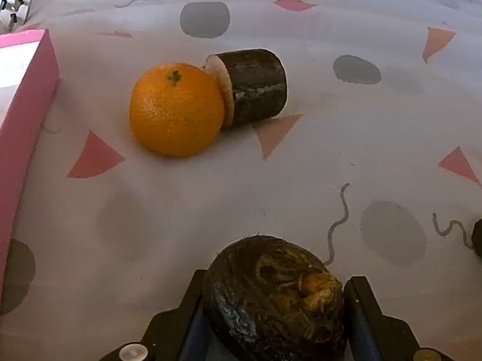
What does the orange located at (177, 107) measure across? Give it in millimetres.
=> 38mm.
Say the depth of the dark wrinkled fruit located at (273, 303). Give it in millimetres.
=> 93mm.
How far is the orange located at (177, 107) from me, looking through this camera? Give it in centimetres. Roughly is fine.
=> 14cm.
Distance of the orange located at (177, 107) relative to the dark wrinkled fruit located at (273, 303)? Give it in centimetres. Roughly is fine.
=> 8cm.
